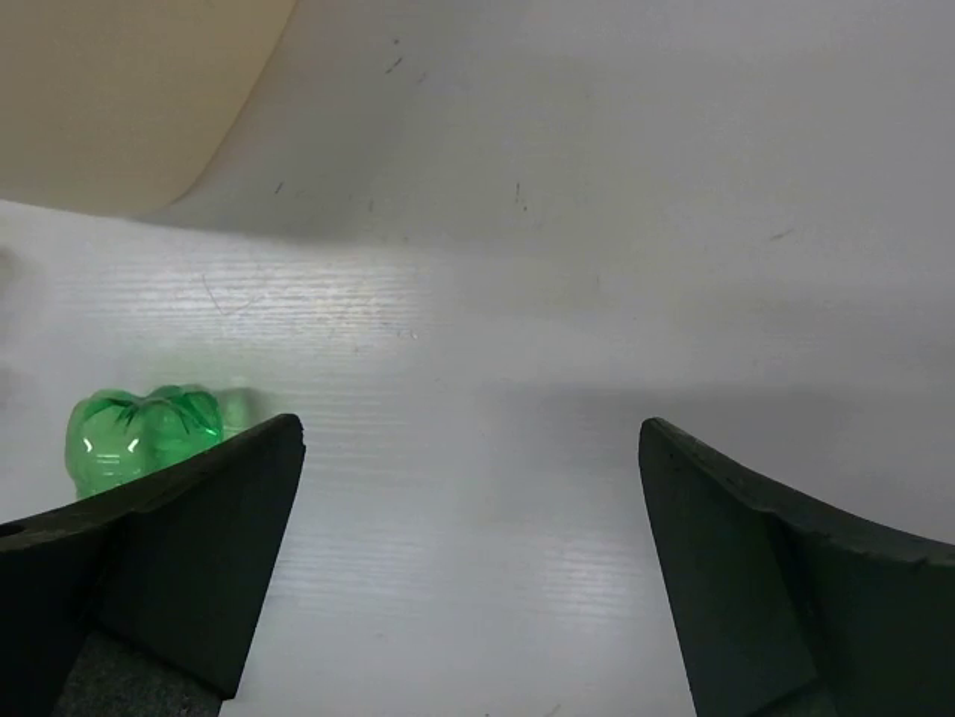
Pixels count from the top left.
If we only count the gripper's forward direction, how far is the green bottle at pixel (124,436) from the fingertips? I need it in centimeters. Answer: 4.8
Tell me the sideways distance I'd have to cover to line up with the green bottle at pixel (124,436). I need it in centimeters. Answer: left 14.8
